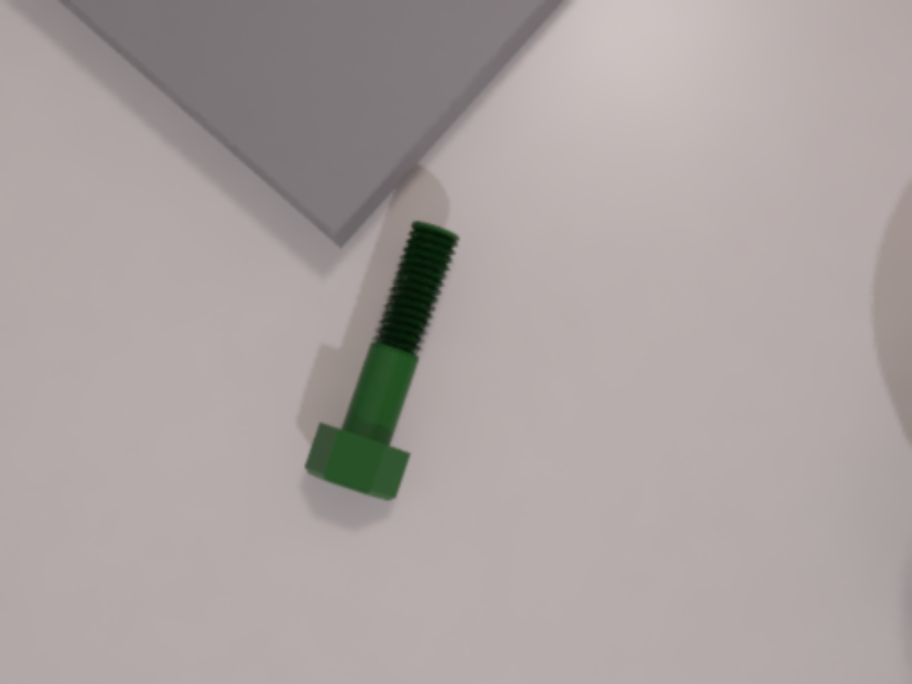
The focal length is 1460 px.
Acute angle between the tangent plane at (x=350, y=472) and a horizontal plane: 2°
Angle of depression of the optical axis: 85°
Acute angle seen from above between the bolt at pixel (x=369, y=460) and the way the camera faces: 18°
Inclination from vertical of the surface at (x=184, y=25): 90°
